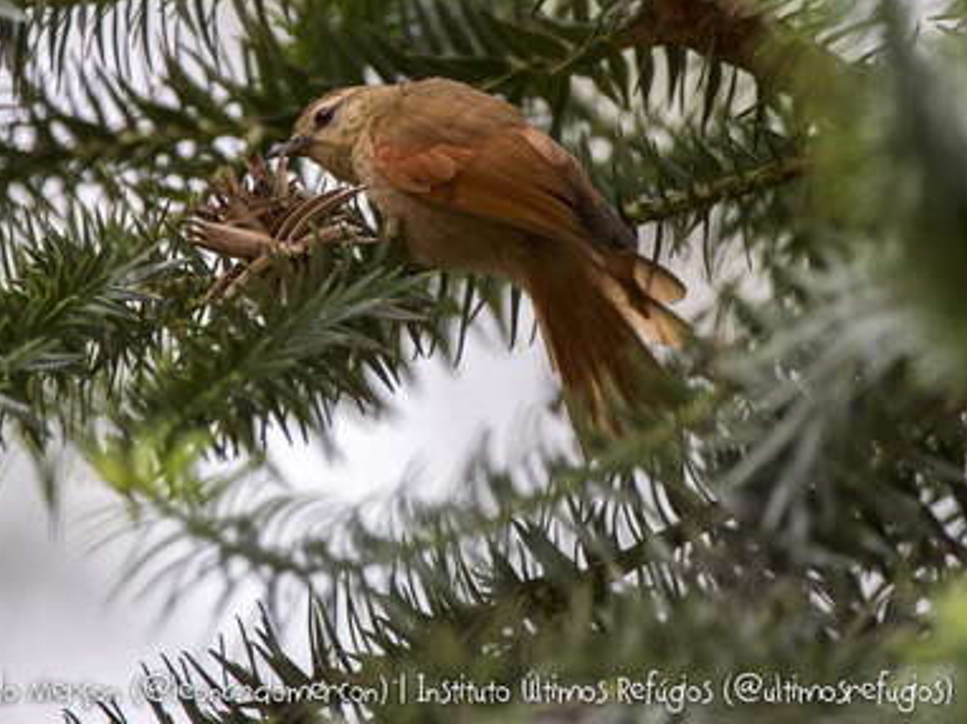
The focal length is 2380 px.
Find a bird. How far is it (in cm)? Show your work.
Pixel: (505, 221)
Endpoints: (337, 89), (677, 343)
Span in pixels = √((677 - 337)² + (343 - 89)²) = 424 px
Physical span ≈ 11.8 cm
Distance = focal length · physical span / span in pixels = 2380 · 11.8 / 424 = 66.2 cm
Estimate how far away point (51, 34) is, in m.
0.536
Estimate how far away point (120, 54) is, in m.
0.545
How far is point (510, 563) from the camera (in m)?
0.479
